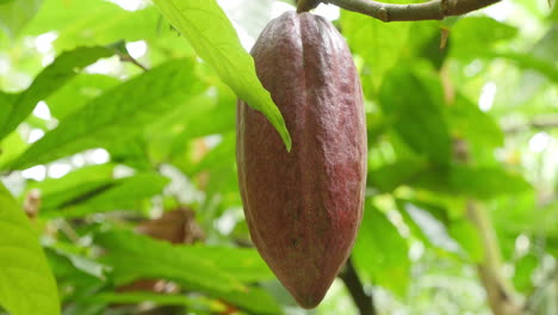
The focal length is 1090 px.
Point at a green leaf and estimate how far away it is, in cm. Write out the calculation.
Location: (117, 112)
Edges: (12, 167), (193, 72)
Size in pixels = √((193 − 12)² + (167 − 72)²) = 204 px
Actual size ≈ 18.8 cm
Depth = focal length × actual size / size in pixels = 1090 × 18.8 / 204 = 100.5 cm
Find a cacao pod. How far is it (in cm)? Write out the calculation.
Location: (317, 158)
Edges: (303, 306), (305, 14)
Size in pixels = √((305 − 303)² + (306 − 14)²) = 292 px
Actual size ≈ 19.4 cm
Depth = focal length × actual size / size in pixels = 1090 × 19.4 / 292 = 72.4 cm
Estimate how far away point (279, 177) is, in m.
0.712
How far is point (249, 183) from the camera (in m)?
0.725
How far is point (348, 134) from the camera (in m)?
0.736
